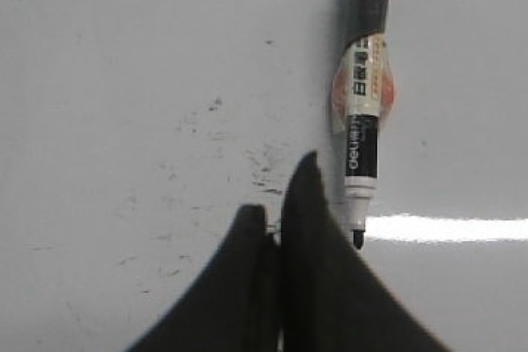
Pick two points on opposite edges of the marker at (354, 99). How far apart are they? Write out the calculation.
Physical size ≈ 2.7 cm
Endpoints: (333, 99), (392, 99)
Apparent size = 392 - 333 = 59 px
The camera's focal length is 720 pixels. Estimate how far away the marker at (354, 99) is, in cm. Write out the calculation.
Depth = focal length * physical size / apparent size = 720 * 2.7 / 59 = 32.9 cm
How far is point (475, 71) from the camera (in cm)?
35.3
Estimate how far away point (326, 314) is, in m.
0.08
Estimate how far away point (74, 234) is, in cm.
33.6
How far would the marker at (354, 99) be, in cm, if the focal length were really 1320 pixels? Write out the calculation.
Depth = focal length * physical size / apparent size = 1320 * 2.7 / 59 = 60.4 cm
